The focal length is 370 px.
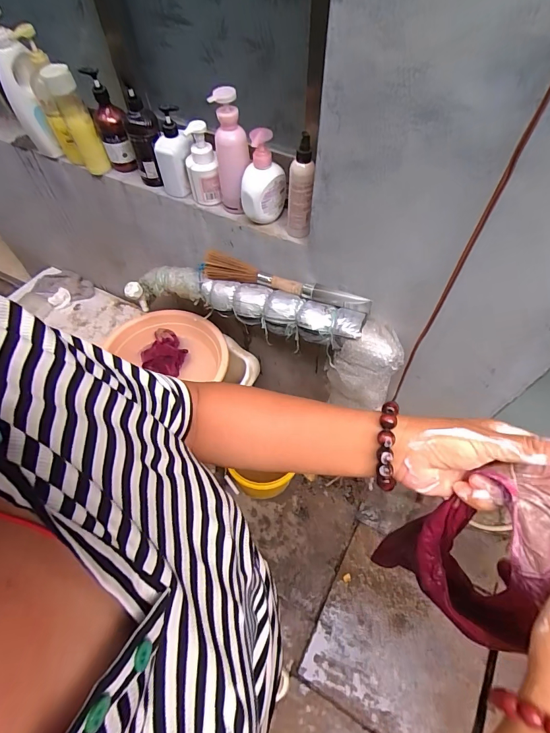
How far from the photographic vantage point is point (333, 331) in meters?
0.808

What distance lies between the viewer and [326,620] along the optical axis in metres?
1.189

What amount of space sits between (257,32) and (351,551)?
4.639 feet

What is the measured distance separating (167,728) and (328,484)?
125.1 cm

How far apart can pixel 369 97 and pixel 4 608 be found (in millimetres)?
621

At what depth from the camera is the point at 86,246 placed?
1238 millimetres

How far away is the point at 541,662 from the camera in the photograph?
223 millimetres

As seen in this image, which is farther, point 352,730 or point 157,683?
point 352,730

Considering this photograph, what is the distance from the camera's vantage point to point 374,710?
1.073 m

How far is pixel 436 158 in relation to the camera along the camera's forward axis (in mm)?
527

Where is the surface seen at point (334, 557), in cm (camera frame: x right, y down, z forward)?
(20.6, 67.0, 129.5)

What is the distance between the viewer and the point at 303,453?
1.122 feet

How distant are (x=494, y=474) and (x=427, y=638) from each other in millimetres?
1202

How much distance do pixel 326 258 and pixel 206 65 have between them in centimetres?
44.1

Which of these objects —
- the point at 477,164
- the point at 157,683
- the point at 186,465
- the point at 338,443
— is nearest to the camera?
the point at 157,683

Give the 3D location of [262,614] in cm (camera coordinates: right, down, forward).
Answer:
(-1.2, 23.5, 35.0)

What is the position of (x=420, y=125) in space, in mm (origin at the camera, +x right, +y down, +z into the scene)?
(196, -325, 499)

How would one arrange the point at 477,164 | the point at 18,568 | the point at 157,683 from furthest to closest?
1. the point at 477,164
2. the point at 157,683
3. the point at 18,568

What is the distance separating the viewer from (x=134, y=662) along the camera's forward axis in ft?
0.574

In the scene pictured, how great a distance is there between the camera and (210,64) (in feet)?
2.359

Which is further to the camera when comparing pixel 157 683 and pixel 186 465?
pixel 186 465

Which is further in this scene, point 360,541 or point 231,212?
point 360,541

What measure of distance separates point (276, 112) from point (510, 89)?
1.502 feet
